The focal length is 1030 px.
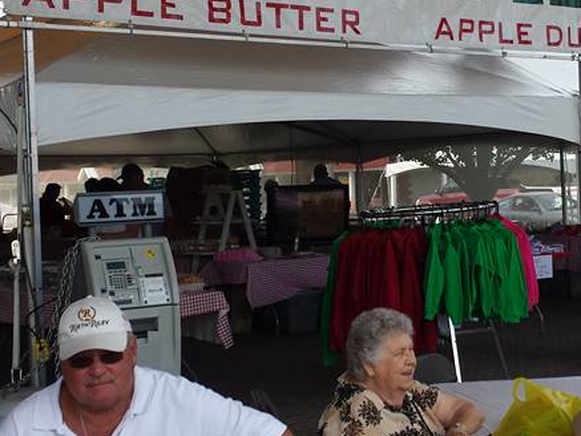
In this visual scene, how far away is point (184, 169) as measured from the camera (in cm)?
1109

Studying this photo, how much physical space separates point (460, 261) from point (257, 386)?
221 cm

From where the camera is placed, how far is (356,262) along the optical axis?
6386mm

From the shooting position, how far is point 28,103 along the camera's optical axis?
5.61 m

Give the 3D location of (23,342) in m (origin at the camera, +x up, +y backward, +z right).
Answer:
(-0.98, -8.62, -2.11)

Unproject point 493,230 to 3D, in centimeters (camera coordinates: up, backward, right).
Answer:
(-8, -646, 129)

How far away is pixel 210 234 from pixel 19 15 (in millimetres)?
5419

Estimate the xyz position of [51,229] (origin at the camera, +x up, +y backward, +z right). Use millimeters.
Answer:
(-126, -12988, -2878)

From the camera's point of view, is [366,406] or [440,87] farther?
[440,87]

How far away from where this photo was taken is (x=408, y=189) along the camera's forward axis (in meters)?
12.5

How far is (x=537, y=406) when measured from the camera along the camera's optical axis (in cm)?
300

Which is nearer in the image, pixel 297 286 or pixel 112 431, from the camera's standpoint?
pixel 112 431

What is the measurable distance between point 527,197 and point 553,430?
30.5 ft

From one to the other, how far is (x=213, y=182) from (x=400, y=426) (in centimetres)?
689

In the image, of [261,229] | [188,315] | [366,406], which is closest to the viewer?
[366,406]

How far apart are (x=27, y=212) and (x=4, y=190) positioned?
40.3ft

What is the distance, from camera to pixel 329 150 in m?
13.5

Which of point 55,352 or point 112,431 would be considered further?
point 55,352

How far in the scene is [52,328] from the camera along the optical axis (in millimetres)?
5918

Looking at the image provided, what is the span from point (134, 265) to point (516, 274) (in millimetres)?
2404

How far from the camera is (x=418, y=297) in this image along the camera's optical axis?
6352 millimetres

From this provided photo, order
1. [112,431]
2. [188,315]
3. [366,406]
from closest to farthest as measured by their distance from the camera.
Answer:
1. [112,431]
2. [366,406]
3. [188,315]

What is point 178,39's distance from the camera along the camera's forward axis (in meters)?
7.58
